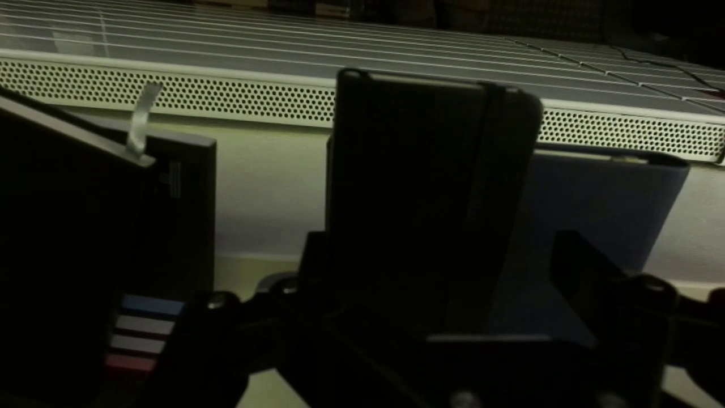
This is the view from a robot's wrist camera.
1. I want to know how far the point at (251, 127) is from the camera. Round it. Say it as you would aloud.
thirty-six centimetres
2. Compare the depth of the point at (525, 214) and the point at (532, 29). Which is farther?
the point at (532, 29)
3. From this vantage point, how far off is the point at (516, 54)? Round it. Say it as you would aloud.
sixty-five centimetres
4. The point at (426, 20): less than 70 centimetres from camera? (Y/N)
N
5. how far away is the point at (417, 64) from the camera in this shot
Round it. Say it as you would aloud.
forty-six centimetres
